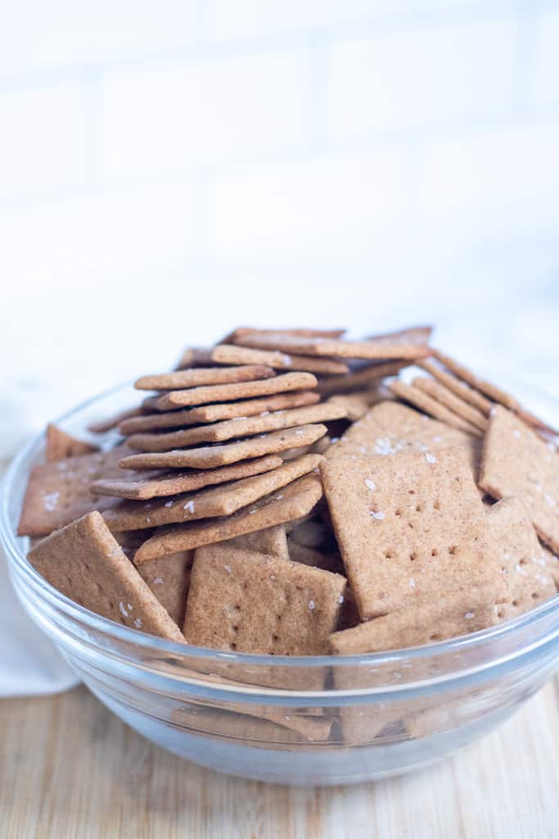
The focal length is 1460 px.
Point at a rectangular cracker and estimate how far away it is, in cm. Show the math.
Position in the image: (207, 498)
Endpoints: (108, 525), (317, 464)
Size in the image = sqrt((317 - 108)**2 + (525 - 464)**2) = 218 px
True size ~ 5.2 cm
Distance = focal length * true size / size in the image = 1460 * 5.2 / 218 = 34.8 cm
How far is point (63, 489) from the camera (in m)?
0.404
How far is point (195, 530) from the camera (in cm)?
35.1
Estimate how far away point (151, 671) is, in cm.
33.6
